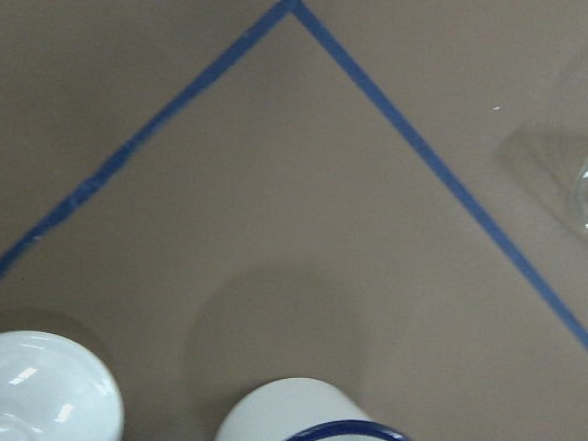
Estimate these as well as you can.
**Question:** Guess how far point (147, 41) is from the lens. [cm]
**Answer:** Approximately 31.1 cm.

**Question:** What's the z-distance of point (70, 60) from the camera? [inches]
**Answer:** Approximately 11.8 in.

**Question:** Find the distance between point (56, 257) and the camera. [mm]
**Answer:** Approximately 295 mm.

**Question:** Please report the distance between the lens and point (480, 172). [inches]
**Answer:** Approximately 14.3 in.

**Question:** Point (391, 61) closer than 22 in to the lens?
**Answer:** Yep.

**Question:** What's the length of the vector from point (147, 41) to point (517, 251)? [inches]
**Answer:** Approximately 11.0 in.

